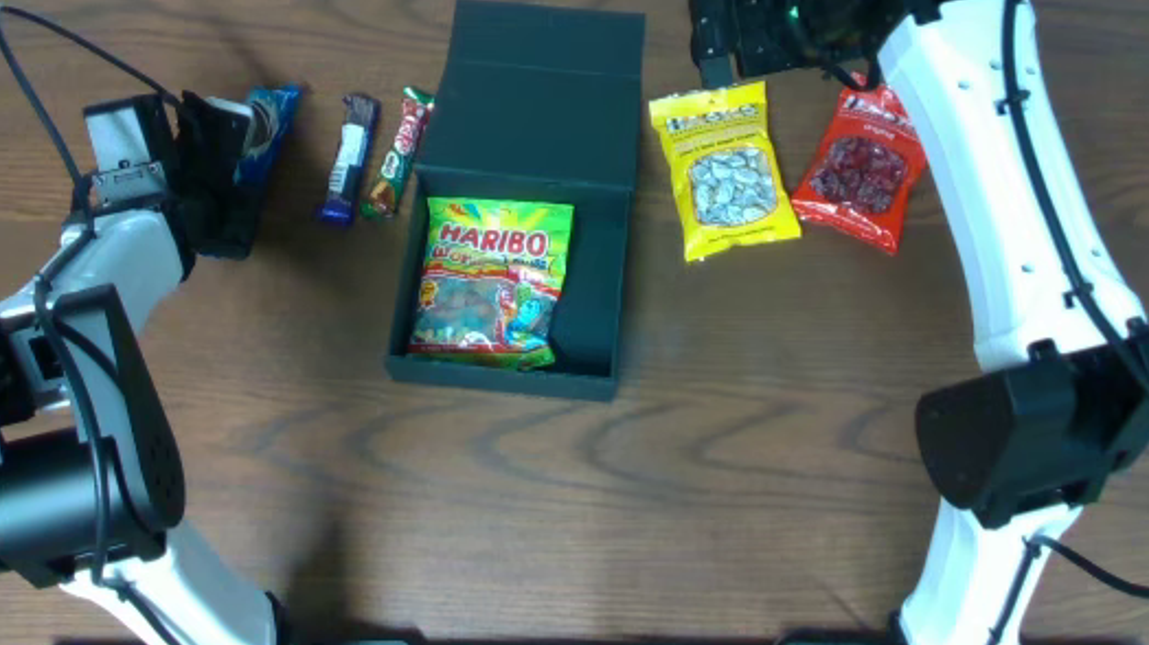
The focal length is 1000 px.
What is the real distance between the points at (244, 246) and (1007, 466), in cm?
63.8
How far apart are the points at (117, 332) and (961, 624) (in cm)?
51.3
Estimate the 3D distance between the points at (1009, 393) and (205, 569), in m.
0.462
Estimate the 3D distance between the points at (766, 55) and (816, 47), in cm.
4.2
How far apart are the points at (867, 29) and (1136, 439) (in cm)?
24.6
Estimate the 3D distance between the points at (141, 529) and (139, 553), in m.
0.024
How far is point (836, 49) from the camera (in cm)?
63.3
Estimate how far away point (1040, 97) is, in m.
0.481
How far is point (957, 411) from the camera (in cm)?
50.1
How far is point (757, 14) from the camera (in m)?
0.668
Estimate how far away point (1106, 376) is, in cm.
50.7
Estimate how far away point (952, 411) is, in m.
0.506
